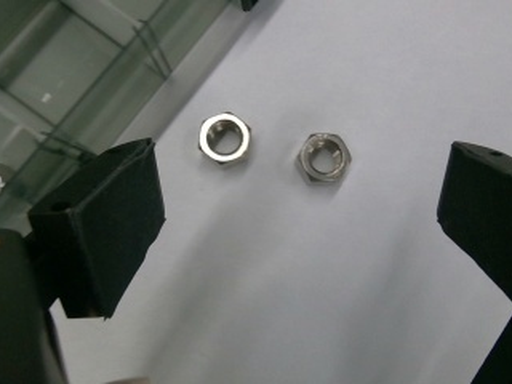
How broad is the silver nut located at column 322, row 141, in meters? 0.022 meters, roughly.
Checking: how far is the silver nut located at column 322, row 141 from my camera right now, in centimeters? 14.8 centimeters or so.
